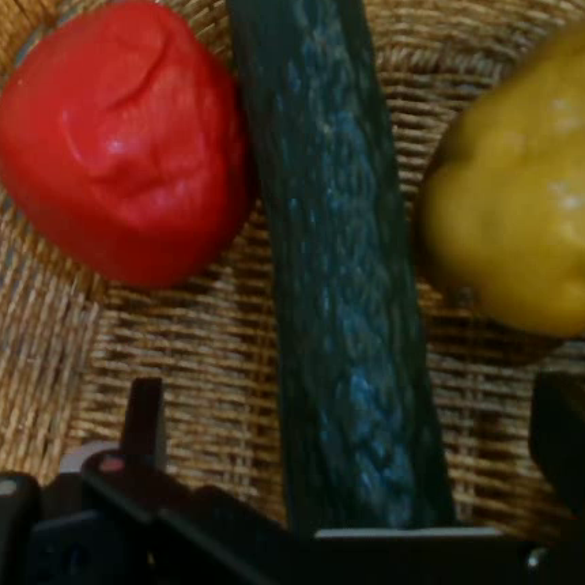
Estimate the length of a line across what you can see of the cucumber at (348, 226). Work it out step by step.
True span ≈ 3.1 cm
Opposite edges: (271, 236), (404, 220)
Span in pixels = sqrt((404 - 271)^2 + (236 - 220)^2) = 134 px
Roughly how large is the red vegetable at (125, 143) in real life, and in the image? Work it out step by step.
True span ≈ 7.5 cm
Opposite edges: (38, 43), (220, 251)
Span in pixels = sqrt((220 - 38)^2 + (251 - 43)^2) = 276 px
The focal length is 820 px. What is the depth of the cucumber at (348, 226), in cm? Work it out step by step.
Depth = focal length * true span / span in pixels = 820 * 3.1 / 134 = 19.0 cm
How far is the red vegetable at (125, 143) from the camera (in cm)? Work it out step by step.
Depth = focal length * true span / span in pixels = 820 * 7.5 / 276 = 22.3 cm
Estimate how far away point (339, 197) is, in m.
0.19
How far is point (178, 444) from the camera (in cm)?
23.7
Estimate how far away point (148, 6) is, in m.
0.22
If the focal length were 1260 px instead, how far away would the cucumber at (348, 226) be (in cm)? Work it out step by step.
Depth = focal length * true span / span in pixels = 1260 * 3.1 / 134 = 29.1 cm
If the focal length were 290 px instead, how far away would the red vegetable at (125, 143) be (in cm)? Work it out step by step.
Depth = focal length * true span / span in pixels = 290 * 7.5 / 276 = 7.9 cm
